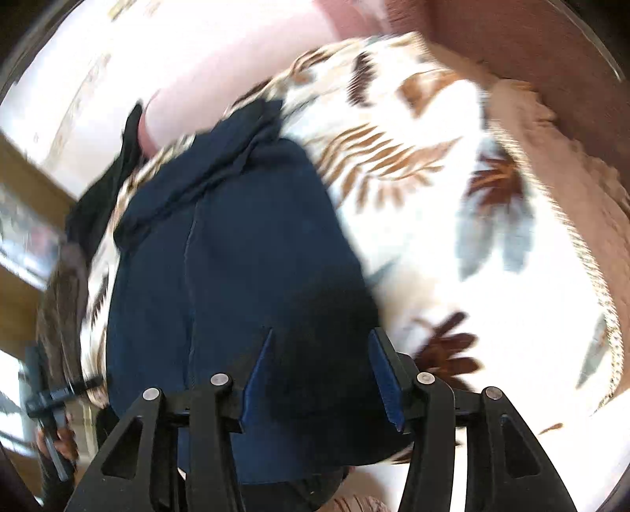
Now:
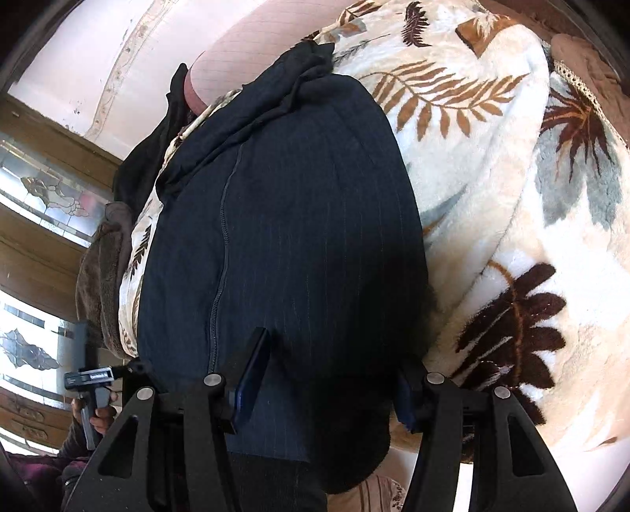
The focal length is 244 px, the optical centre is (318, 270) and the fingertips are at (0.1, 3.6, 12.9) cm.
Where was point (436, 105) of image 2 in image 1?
[374, 176]
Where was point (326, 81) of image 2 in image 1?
[274, 150]
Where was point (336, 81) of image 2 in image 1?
[283, 149]
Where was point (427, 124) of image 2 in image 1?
[365, 197]
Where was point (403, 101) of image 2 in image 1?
[345, 172]
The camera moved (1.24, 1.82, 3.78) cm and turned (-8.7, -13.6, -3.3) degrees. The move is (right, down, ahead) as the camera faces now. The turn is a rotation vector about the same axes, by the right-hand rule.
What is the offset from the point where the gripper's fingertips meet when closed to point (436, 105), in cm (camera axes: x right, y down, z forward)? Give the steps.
Match in image 1: (374, 176)
Lens distortion: too large to triangulate
Depth: about 15.2 cm
Right of the camera: about 10.0 cm
Down from the camera: about -14.0 cm
From the fingertips = (right, down, depth) - fingertips = (10.0, -14.0, 15.2) - (0.1, 3.6, 12.9) = (9.9, -17.6, 2.3) cm
Between the fingers? no
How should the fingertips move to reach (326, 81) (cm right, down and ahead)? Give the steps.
Match in image 1: (274, 150)
Lens distortion: too large to triangulate
Depth: about 21.3 cm
Right of the camera: about 0.9 cm
Down from the camera: about -21.3 cm
From the fingertips = (right, down, depth) - fingertips = (0.9, -21.3, 21.3) - (0.1, 3.6, 12.9) = (0.8, -24.9, 8.4) cm
Between the fingers? no
